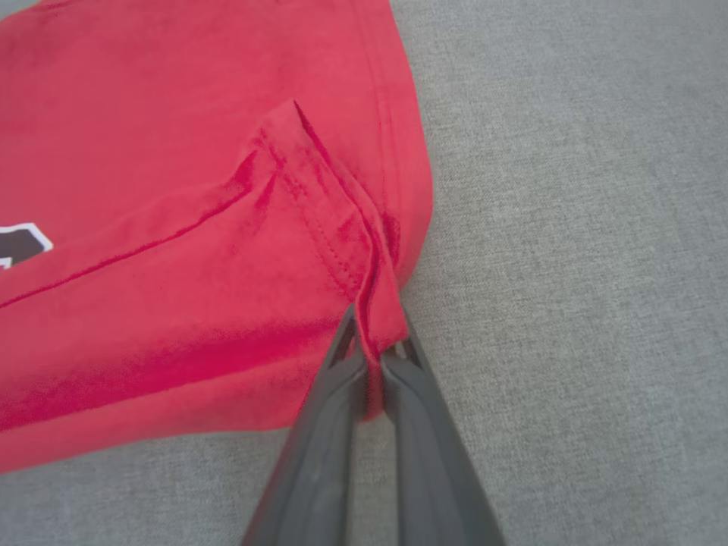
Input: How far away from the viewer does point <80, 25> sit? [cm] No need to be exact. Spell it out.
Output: twenty centimetres
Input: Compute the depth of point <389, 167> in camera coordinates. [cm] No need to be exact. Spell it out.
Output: sixteen centimetres
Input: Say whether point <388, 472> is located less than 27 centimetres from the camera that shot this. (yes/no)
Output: yes
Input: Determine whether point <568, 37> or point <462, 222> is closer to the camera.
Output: point <462, 222>
